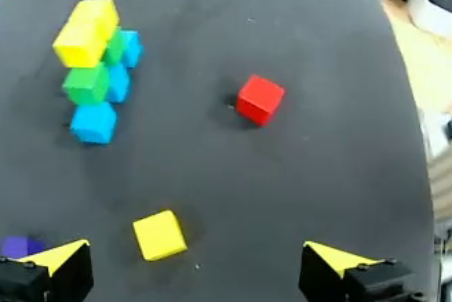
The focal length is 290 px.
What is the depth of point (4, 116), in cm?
30.4
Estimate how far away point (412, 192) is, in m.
0.231
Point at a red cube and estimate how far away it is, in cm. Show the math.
Position in the image: (259, 98)
Endpoints: (248, 117), (269, 80)
Size in the image = √((269 − 248)² + (117 − 80)²) = 43 px
Actual size ≈ 4.0 cm
Distance from the camera = focal length × actual size / size in the image = 290 × 4.0 / 43 = 27.0 cm
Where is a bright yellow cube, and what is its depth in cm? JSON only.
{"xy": [97, 13], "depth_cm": 23.4}
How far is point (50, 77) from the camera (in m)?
0.321
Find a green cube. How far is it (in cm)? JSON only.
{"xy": [86, 84], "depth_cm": 23.4}
